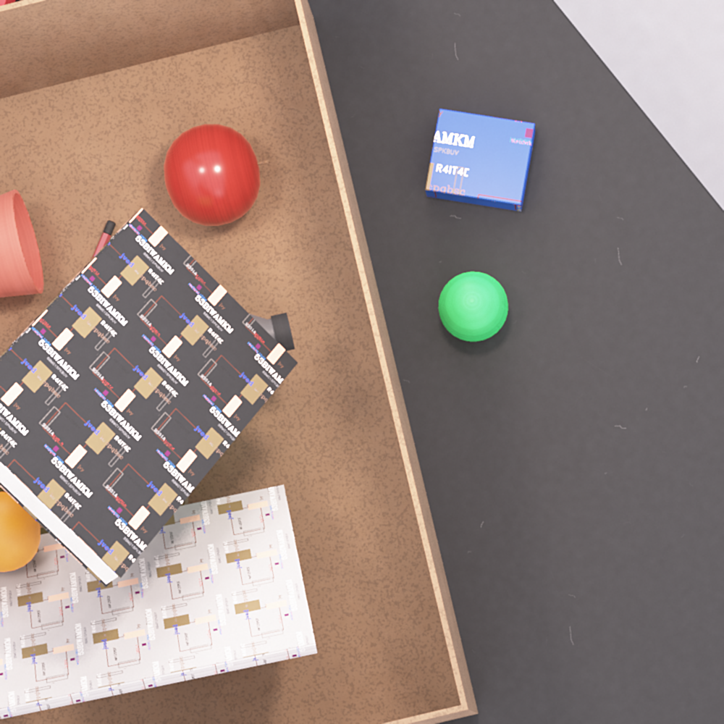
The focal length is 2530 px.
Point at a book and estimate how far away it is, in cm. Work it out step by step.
Position in the image: (128, 395)
Edges: (37, 316), (205, 474)
Size in pixels = √((205 − 37)² + (474 − 316)²) = 231 px
Physical size ≈ 17.1 cm
Distance from the camera = focal length × physical size ÷ size in pixels = 2530 × 17.1 ÷ 231 = 187.3 cm
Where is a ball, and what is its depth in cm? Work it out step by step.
Position in the image: (473, 306)
Edges: (439, 306), (507, 306)
Size in pixels = 507 − 439 = 68 px
Physical size ≈ 5.5 cm
Distance from the camera = focal length × physical size ÷ size in pixels = 2530 × 5.5 ÷ 68 = 204.6 cm
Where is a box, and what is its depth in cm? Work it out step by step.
Position in the image: (480, 160)
Edges: (432, 152), (529, 167)
Size in pixels = √((529 − 432)² + (167 − 152)²) = 98 px
Physical size ≈ 8.1 cm
Distance from the camera = focal length × physical size ÷ size in pixels = 2530 × 8.1 ÷ 98 = 209.1 cm
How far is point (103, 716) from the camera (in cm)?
206.2
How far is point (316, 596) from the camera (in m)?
2.063
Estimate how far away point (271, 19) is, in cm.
210.7
